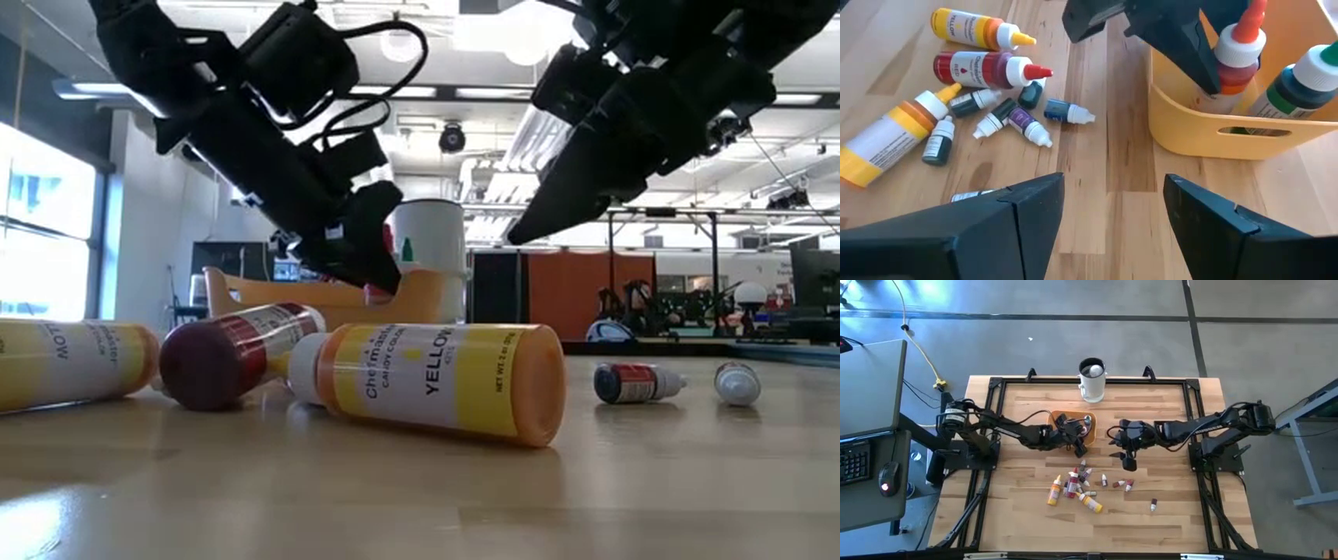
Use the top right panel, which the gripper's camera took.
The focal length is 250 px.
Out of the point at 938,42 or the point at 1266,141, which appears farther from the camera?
the point at 938,42

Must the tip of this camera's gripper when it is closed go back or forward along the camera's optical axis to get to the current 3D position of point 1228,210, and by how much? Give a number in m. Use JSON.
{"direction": "back", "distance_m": 0.038}

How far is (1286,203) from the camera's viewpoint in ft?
0.686

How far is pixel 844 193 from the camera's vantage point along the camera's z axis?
8.44 inches

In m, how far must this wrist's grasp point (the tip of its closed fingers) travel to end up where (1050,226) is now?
0.037

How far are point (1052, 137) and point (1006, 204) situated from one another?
182mm

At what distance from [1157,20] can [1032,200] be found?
0.481ft

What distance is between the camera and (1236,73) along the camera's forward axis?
16.9 cm

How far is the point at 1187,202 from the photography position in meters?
0.085

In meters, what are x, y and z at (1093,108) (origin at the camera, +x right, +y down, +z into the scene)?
(0.001, -0.033, 0.259)

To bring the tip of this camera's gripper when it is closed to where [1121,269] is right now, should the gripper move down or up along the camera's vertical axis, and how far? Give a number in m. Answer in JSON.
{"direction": "down", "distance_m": 0.076}

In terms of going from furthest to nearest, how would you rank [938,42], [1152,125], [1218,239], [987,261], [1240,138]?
[938,42] > [1152,125] > [1240,138] > [1218,239] > [987,261]

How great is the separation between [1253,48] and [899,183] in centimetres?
29.2

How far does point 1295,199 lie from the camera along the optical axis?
21.1 cm

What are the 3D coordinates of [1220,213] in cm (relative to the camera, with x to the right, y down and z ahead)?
(3.5, 2.0, 6.9)

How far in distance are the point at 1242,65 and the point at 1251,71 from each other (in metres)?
0.010

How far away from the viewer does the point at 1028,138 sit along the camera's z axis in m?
0.241

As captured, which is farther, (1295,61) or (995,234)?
(1295,61)

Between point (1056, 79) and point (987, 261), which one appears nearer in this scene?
point (987, 261)

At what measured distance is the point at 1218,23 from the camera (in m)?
0.195

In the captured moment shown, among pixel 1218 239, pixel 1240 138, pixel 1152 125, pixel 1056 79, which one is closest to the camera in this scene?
pixel 1218 239

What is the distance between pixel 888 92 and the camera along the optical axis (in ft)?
0.883

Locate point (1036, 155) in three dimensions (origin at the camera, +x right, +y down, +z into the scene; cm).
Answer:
(-5.2, 1.3, 23.2)

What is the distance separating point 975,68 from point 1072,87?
9.6 centimetres

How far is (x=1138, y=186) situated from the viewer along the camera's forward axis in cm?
21.7

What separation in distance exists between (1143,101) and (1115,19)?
0.452ft

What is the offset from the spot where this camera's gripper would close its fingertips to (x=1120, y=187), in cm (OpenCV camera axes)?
(1.3, 2.1, 10.8)
